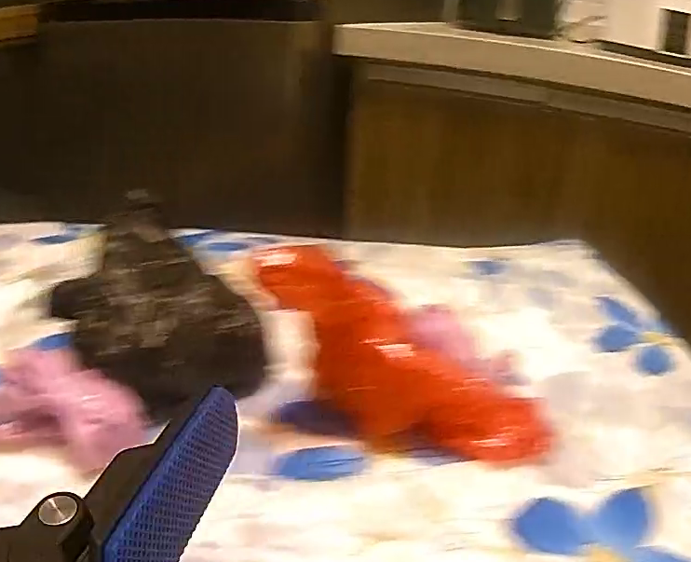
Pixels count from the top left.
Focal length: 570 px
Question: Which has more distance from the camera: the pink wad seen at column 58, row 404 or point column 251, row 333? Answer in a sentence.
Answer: The farther one is point column 251, row 333.

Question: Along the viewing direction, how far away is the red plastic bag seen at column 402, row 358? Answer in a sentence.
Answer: The depth is 24.7 cm.

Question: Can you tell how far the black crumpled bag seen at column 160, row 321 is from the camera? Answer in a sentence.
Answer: I'd estimate 26.1 cm.

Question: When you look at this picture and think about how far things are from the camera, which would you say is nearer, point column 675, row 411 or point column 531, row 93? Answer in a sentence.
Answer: That's point column 675, row 411.

